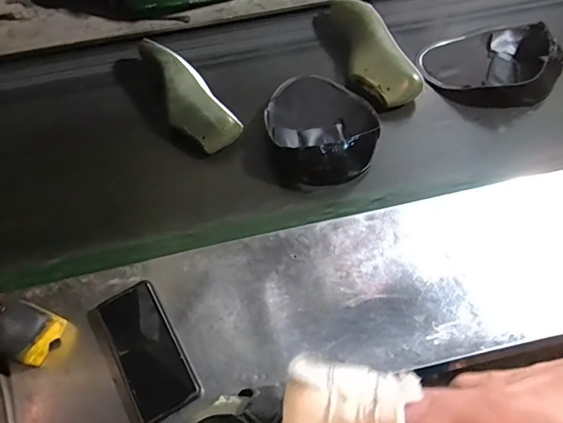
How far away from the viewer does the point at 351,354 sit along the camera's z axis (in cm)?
58.3

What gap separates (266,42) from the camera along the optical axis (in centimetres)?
88.1

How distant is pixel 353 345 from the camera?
593 millimetres

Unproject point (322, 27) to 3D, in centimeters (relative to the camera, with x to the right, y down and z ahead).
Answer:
(8.0, -36.2, 87.9)

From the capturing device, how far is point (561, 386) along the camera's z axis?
209mm

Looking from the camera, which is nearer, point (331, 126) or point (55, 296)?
point (55, 296)

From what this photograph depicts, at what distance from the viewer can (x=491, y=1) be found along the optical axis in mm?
919

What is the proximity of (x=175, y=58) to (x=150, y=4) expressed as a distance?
0.177 metres

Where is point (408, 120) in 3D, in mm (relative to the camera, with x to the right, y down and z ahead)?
(222, -160, 789)

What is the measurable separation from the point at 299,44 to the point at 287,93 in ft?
0.471

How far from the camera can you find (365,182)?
2.380 ft

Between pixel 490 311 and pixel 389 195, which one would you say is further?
pixel 389 195

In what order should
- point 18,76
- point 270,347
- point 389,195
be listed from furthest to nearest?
1. point 18,76
2. point 389,195
3. point 270,347

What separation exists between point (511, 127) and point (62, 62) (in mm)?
834

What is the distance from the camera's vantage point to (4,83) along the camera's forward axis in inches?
32.55

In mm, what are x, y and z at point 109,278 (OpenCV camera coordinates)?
(-238, 92, 620)

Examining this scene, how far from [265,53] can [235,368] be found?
0.589m

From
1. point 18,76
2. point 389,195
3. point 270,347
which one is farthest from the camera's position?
point 18,76

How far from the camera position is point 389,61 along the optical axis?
0.779 metres

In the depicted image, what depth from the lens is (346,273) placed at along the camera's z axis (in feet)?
2.112

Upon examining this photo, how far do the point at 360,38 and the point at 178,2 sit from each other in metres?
0.355

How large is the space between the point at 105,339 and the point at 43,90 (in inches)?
20.11

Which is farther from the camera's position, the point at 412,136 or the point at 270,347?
the point at 412,136
